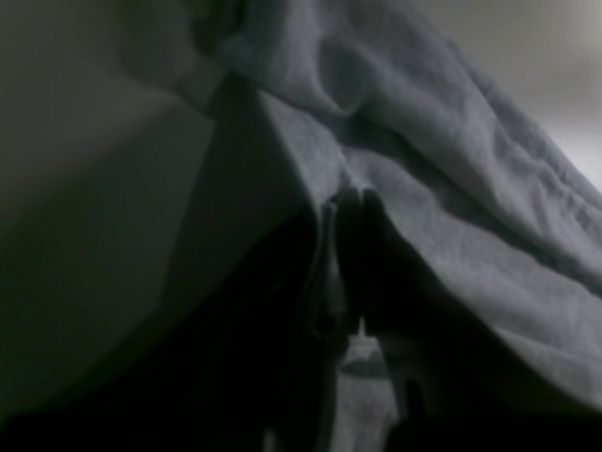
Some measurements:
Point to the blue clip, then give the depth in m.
I can't spot any blue clip.
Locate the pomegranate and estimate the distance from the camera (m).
I don't see a pomegranate.
